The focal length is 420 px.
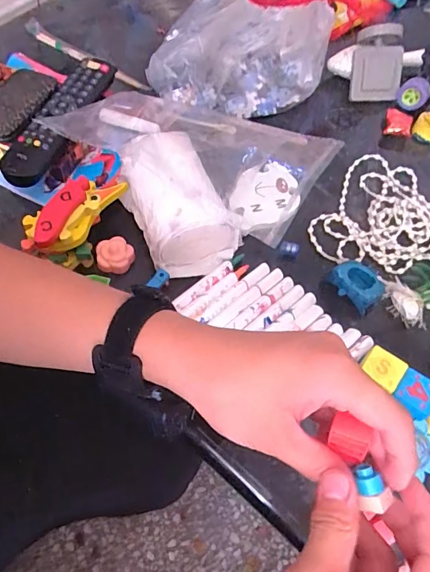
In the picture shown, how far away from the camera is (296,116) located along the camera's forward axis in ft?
1.793

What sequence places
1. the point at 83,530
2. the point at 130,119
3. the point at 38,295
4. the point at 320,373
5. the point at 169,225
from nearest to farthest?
the point at 320,373
the point at 38,295
the point at 169,225
the point at 130,119
the point at 83,530

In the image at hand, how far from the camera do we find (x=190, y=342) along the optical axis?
24.2 cm

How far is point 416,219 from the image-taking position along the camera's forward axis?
18.00 inches

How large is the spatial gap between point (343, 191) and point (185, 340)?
0.310 m

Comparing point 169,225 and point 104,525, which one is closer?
point 169,225

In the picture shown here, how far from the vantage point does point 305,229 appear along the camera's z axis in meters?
0.448

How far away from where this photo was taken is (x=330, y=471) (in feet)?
0.756

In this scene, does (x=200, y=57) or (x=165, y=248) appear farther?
(x=200, y=57)

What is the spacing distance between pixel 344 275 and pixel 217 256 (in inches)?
4.59

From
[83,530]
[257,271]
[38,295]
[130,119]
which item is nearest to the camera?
[38,295]

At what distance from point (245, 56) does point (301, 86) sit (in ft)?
0.256

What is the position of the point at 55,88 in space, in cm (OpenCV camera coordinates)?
(-18.0, -22.0, 46.7)

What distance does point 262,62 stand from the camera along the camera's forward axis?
541 millimetres

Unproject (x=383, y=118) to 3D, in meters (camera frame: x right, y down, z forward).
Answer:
(0.197, -0.199, 0.554)

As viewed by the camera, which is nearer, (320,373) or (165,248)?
(320,373)

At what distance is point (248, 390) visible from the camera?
228 millimetres

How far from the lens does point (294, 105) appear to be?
549mm

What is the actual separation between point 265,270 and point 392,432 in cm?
21.3

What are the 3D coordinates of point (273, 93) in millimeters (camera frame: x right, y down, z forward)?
(66, -229, 536)

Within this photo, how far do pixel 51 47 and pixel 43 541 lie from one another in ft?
2.446

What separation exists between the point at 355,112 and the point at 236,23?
0.581ft

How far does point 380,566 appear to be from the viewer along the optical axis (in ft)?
0.784
